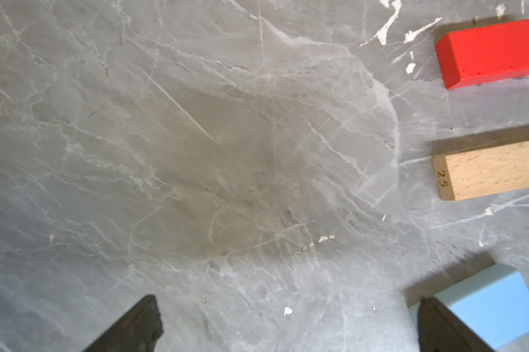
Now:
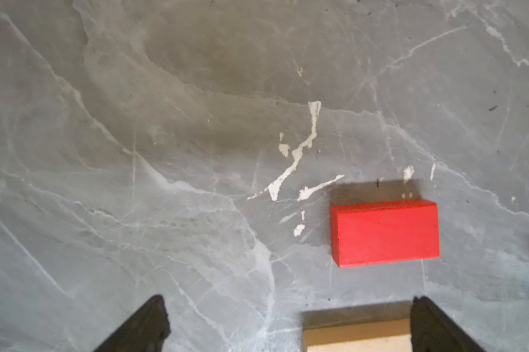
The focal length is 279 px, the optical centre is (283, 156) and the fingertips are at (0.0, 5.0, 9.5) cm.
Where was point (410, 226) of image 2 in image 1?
[519, 38]
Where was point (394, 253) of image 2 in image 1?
[509, 64]
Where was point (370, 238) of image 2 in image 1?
[483, 53]
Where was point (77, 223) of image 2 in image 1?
[219, 78]
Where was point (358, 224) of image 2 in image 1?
[469, 41]
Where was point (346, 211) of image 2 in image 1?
[456, 32]
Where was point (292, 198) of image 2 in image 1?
[399, 41]
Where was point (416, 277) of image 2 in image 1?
out of view
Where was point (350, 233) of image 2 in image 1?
[463, 50]
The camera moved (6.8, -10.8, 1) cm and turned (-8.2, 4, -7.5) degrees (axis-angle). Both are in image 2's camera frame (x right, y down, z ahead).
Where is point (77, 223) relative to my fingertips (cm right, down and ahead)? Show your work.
In image 1: (219, 78)
Lens distortion: small
With the camera's turn undone = (219, 78) rotated by (8.2, -4, 7.5) degrees = (208, 21)
Parallax in y = 21 - 223 = -202 px
Pixels from centre = 21 - 156 = -135 px
Depth = (focal length × move down - pixels from centre × move ahead) / parallax = (279 × (-10.8) - (-135) × 1) / (-202) = (-3013.2 - (-135)) / (-202) = -2878.2 / (-202) = 14.2 cm
Right of the camera ≈ -10.5 cm
Down from the camera ≈ 3.2 cm
From the fingertips = (right, down, depth) - fingertips = (-10.5, 3.2, 14.2) - (0.0, 5.0, 9.5) = (-10.5, -1.8, 4.7) cm
Between the fingers? no
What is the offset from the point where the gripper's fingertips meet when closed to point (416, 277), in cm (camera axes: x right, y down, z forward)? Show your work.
In image 1: out of view, so can't triangulate
Estimated depth ≈ 17.3 cm
Right of the camera ≈ 8.2 cm
Down from the camera ≈ 7.1 cm
From the fingertips = (right, down, depth) - fingertips = (8.2, 7.1, 17.3) - (0.0, 5.0, 9.5) = (8.2, 2.1, 7.8) cm
Between the fingers? no
